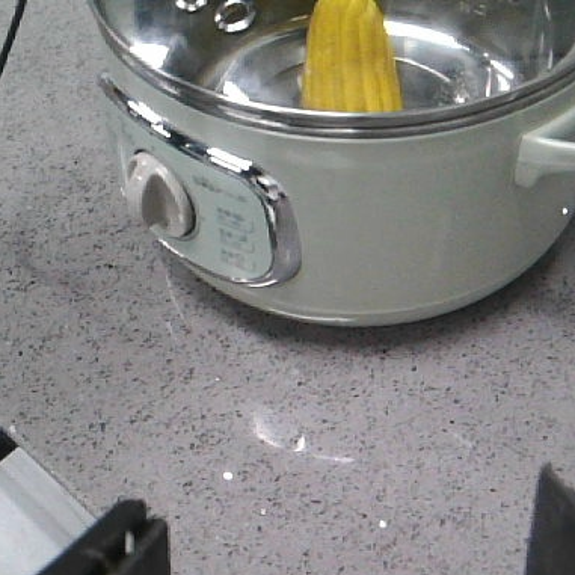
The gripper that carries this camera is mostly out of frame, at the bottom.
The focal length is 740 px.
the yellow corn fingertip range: 0.291 m
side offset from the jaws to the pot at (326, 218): 0.006 m to the left
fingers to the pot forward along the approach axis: 0.198 m
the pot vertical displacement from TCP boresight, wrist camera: 0.014 m up
